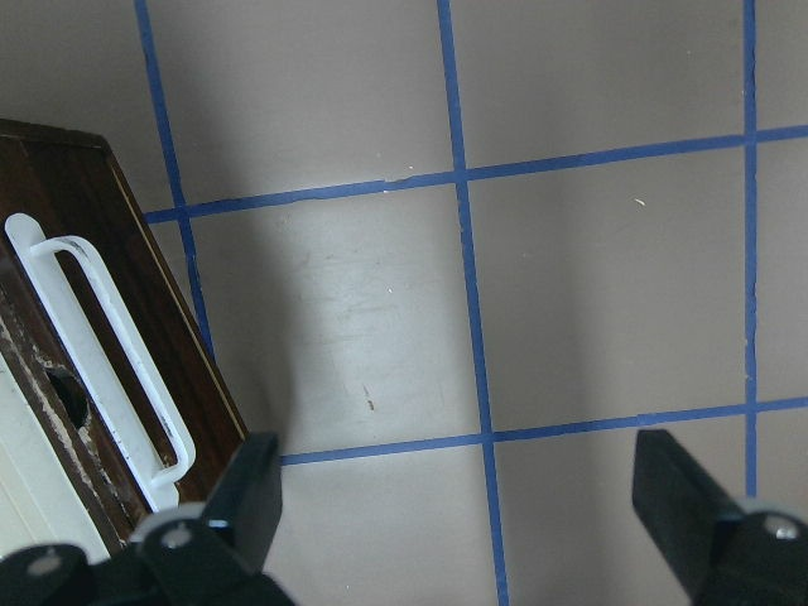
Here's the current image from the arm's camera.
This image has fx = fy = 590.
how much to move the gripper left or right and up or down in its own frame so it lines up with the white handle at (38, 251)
Left by 23.6 cm, then up by 2.8 cm
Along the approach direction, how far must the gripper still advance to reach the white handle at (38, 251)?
Around 19.0 cm
